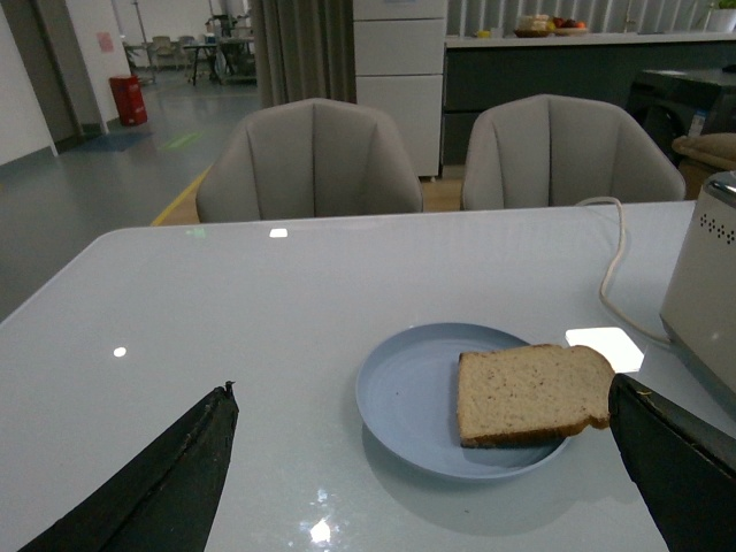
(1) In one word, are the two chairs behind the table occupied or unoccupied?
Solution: Unoccupied
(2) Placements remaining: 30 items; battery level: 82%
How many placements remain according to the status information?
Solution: 30 items
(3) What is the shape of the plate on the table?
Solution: The plate is round.
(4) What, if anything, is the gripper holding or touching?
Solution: The gripper does not appear to be holding anything.
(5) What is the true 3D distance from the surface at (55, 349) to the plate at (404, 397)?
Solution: 42.2cm
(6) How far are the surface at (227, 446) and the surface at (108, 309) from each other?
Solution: 61.1cm
